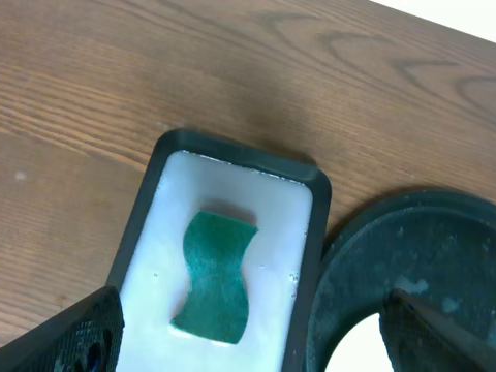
Q: The gripper needs to line up with the green sponge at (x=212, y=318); what side-to-side move does that take, in inches? Count right as positive.
A: -1.4
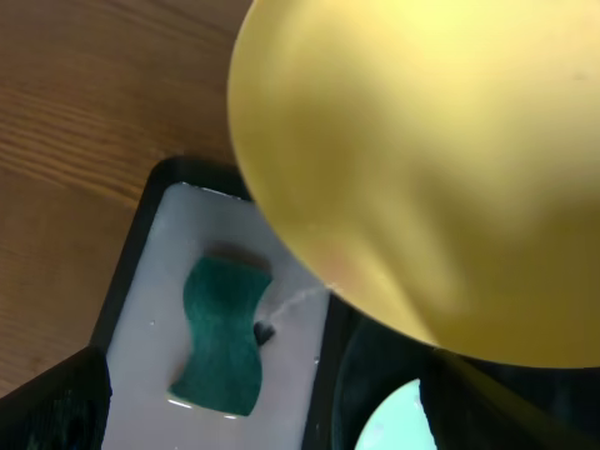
Q: The gripper needs to line up with the smeared yellow plate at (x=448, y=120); what side-to-side move does that take, in inches? Use signs: + is right.
A: 2.6
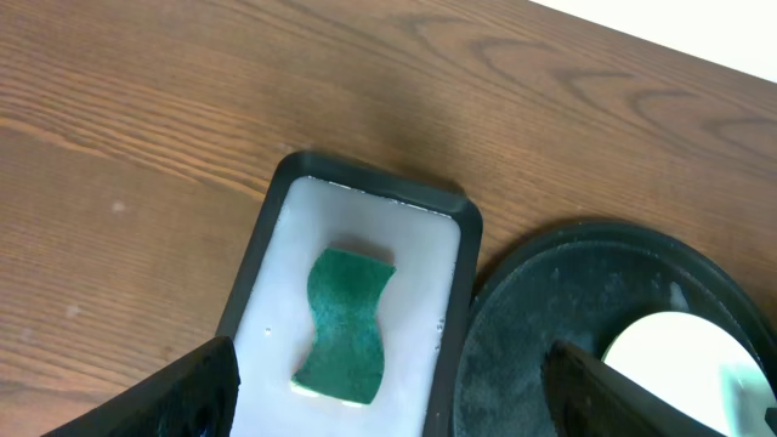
Q: The gripper needs to line up with the green sponge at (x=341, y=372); what side-to-side move does that take, in inches? Count right as positive.
A: -1.5
